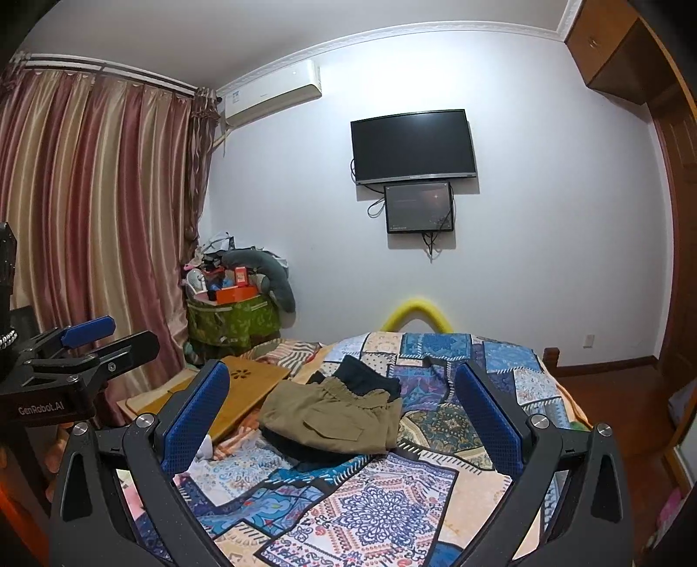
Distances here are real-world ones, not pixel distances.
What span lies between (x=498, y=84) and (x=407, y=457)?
1977 mm

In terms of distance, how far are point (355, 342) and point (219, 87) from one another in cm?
244.0

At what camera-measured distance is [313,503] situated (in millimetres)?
281

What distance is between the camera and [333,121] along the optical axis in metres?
1.577

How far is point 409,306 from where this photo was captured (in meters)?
1.626

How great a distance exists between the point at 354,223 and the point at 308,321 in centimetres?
77.2

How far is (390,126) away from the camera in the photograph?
139.5cm

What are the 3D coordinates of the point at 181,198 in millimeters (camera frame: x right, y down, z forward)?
(-1243, -709, 1748)

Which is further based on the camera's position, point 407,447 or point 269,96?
point 269,96

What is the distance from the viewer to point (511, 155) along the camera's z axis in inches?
48.21

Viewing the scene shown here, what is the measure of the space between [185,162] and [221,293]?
47.34 inches

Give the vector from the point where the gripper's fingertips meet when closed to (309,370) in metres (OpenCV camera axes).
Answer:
(-0.105, 0.239, 0.759)

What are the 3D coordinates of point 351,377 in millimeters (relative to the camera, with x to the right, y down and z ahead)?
(28, 229, 672)

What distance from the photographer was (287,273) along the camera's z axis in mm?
1906

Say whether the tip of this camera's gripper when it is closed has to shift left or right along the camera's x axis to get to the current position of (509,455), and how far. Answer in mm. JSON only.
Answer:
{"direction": "right", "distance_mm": 53}

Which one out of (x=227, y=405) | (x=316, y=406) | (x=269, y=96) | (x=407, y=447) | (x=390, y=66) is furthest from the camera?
(x=269, y=96)

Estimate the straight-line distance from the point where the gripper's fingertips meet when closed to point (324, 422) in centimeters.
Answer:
43.1

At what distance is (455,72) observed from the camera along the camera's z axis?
1201 mm

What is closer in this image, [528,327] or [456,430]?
[456,430]

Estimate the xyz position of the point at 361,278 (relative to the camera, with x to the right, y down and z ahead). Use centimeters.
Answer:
(13.4, -6.9, 172.8)

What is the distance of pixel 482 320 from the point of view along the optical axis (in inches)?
58.78

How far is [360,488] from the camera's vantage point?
328 mm

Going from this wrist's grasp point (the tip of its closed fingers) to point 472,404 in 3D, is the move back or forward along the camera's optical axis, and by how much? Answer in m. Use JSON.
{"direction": "back", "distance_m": 0.038}

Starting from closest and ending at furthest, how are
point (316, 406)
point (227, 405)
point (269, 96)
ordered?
point (316, 406) < point (227, 405) < point (269, 96)

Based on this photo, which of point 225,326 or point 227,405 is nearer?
point 227,405

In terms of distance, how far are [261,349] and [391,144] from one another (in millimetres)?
1346

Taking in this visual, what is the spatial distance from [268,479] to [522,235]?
1.659m
